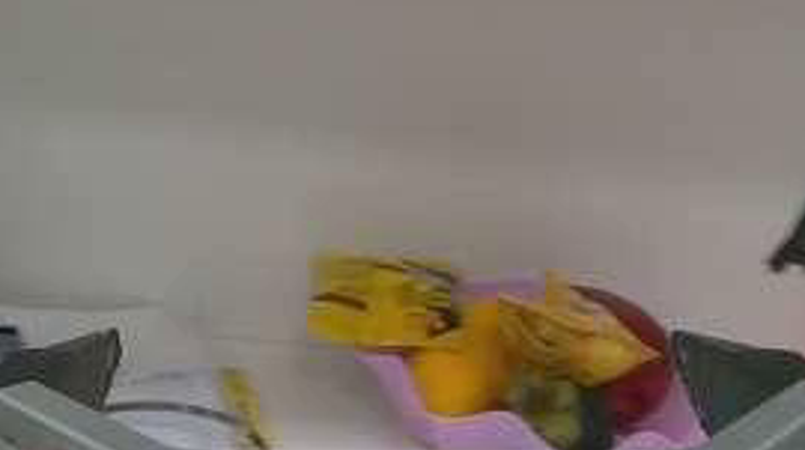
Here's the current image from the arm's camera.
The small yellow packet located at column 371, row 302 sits 66.0 cm from the camera.
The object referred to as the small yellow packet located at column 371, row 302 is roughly 8.2 cm long.
